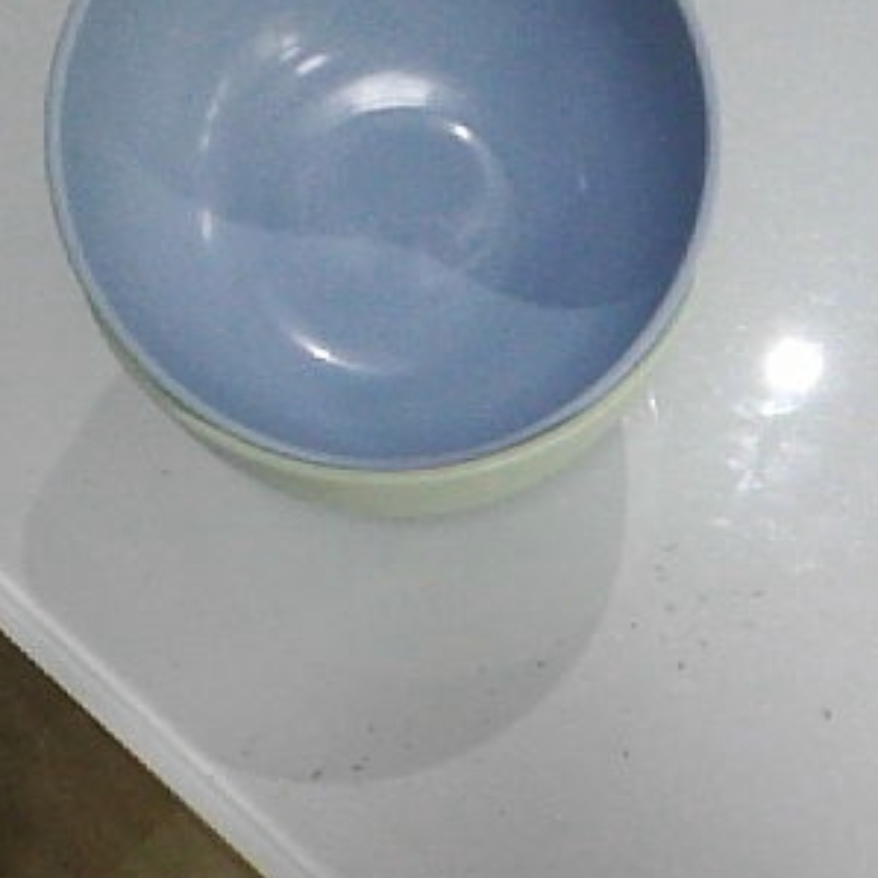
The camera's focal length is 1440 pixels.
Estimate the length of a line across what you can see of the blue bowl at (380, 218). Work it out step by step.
True size: about 12.9 cm
Edge pixels: (60, 224), (697, 224)
Size in pixels = 697 - 60 = 637 px
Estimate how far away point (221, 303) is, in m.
0.332
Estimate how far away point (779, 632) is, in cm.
33.9
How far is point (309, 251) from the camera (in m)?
0.346
